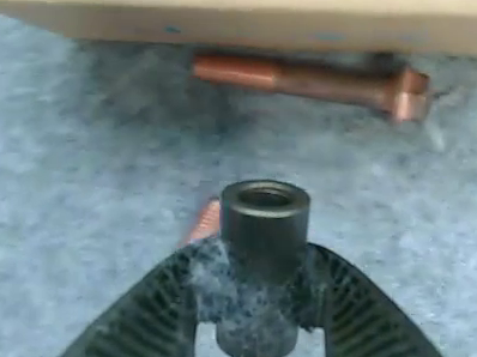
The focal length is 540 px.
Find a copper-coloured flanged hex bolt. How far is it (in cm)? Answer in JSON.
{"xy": [400, 95], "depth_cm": 15.8}
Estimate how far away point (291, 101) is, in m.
0.18
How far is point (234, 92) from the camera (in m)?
0.18
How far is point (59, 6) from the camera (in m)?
0.14
